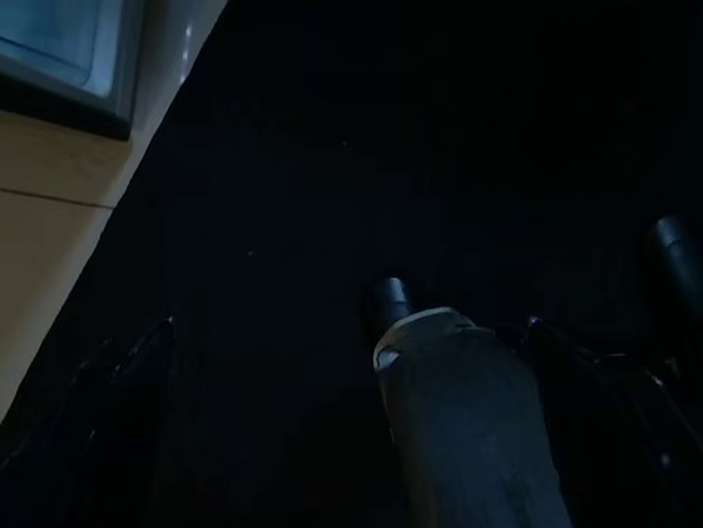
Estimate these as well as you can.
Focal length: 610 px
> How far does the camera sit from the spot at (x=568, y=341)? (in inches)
3.8 inches
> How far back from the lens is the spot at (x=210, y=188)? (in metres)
0.641 metres
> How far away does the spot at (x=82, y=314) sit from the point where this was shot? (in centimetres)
64.8 centimetres
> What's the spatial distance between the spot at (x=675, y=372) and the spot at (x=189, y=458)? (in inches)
20.5 inches
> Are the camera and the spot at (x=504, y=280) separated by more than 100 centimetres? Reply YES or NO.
NO
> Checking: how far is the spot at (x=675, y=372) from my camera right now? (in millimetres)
641 millimetres
